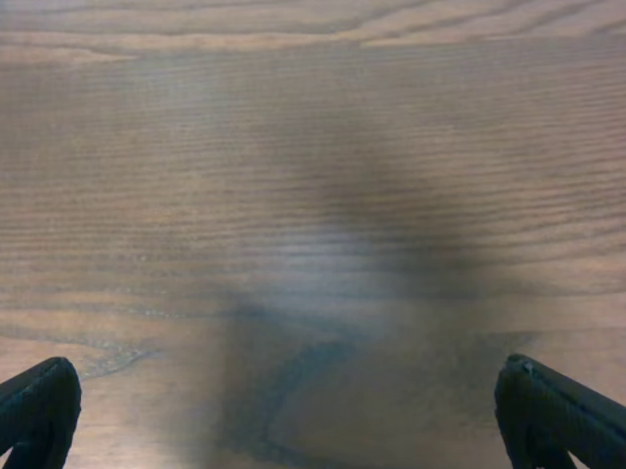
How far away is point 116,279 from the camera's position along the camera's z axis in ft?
0.625

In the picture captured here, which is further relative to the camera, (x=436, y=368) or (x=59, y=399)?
(x=436, y=368)

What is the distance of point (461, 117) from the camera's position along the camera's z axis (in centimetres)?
24.1

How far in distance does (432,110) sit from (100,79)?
0.195 m

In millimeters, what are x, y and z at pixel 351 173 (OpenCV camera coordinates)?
(19, -31, 222)

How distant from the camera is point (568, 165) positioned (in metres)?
0.228

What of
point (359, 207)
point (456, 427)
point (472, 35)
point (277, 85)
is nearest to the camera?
point (456, 427)

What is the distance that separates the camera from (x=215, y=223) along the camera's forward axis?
0.206m

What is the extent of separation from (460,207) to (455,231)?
0.014 metres

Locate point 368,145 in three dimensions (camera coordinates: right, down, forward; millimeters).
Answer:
(29, -47, 230)

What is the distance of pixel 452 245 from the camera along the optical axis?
0.205 metres

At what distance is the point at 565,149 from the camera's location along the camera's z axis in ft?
0.763

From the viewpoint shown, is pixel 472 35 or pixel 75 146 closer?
pixel 75 146

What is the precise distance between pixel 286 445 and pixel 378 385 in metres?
0.043

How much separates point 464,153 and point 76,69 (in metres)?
0.231

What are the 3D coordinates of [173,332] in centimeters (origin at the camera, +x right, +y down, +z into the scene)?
(-6.0, 4.2, 18.1)

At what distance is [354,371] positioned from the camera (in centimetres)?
17.6

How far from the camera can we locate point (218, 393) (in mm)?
170

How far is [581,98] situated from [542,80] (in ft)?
0.075

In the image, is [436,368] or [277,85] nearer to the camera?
[436,368]

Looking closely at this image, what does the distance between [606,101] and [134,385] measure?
11.13 inches

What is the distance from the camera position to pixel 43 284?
18.8 centimetres

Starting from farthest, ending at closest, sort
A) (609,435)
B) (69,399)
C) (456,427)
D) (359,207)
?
(359,207) → (456,427) → (69,399) → (609,435)
